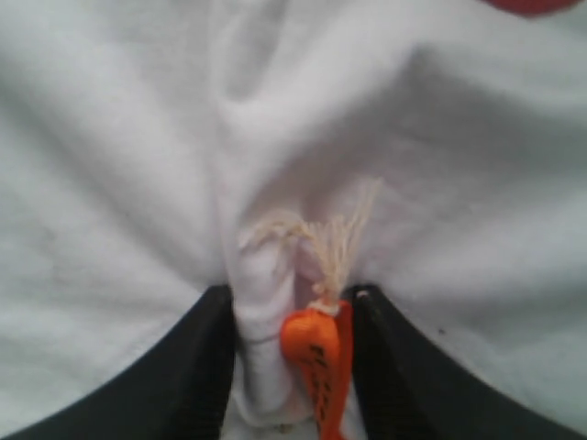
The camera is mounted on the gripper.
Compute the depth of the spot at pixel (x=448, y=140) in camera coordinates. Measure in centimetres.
approximately 10.6 centimetres
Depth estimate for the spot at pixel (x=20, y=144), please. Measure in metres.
approximately 0.110 metres
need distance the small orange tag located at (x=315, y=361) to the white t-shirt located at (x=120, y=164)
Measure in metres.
approximately 0.065 metres
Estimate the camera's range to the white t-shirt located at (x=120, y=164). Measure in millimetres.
approximately 107 millimetres
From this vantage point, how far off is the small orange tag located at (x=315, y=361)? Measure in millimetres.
approximately 105 millimetres
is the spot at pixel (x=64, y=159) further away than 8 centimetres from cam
yes
